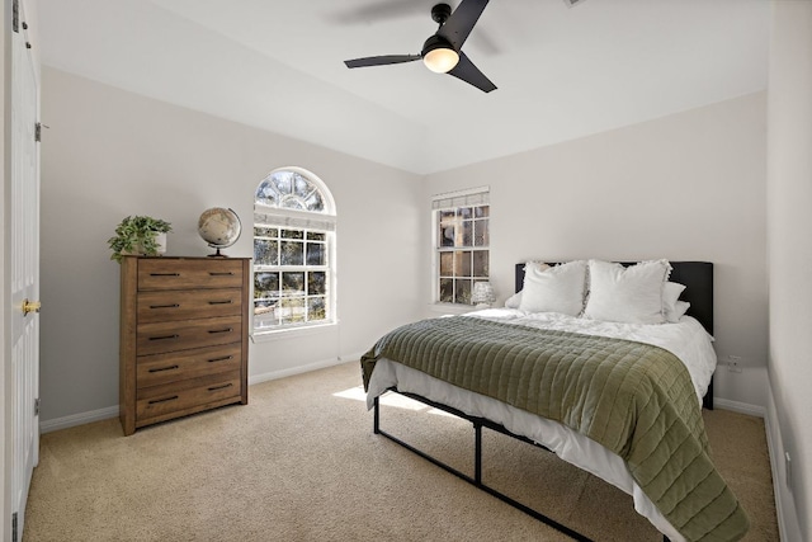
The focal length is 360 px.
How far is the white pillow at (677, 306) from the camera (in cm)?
290.4
